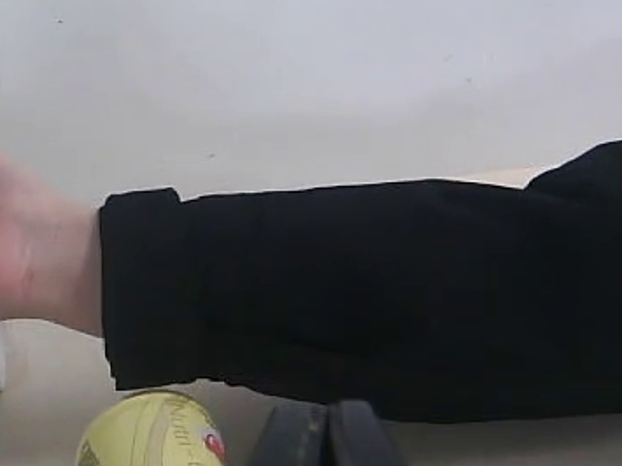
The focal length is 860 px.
1. depth of the point at (183, 111)
(Unit: inches)
Around 26.7 inches
2. Given the point at (466, 77) and the point at (107, 235), return the one farther from the camera.
The point at (466, 77)
3. Could you figure out which of the point at (528, 358) and the point at (498, 176) is farther away?
The point at (498, 176)
4. I need the actual distance from the point at (498, 176) to the point at (528, 358), not the on-screen one. (Unit: inches)
Around 14.0 inches
5. nearer the camera? the point at (142, 160) or the point at (65, 302)
The point at (65, 302)
